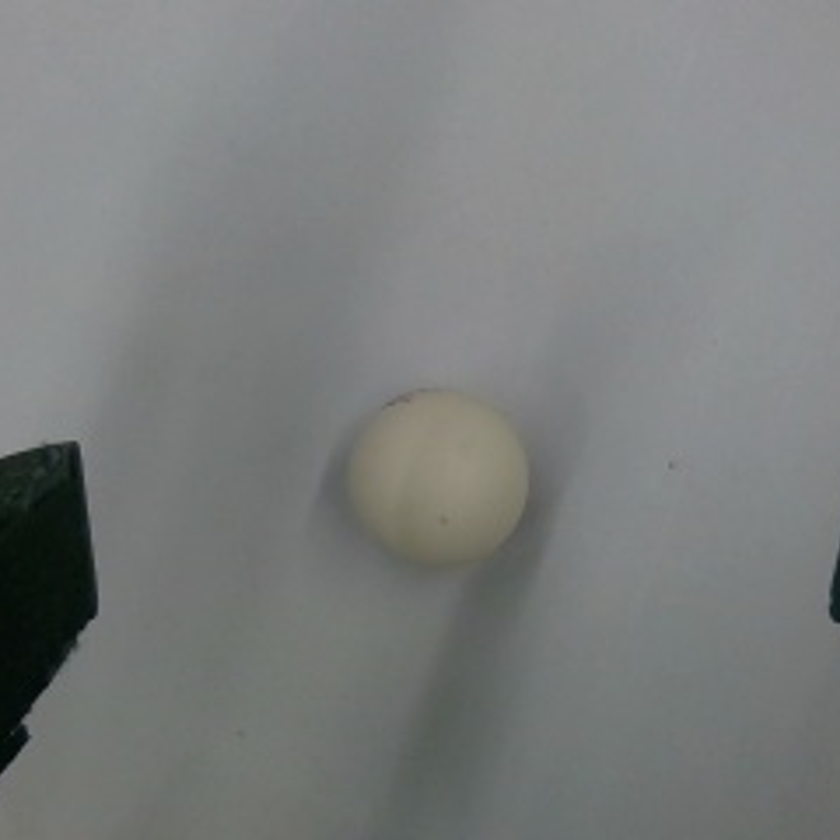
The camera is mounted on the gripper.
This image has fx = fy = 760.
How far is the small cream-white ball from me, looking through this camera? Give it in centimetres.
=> 15.9
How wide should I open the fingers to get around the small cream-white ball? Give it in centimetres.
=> 4.0
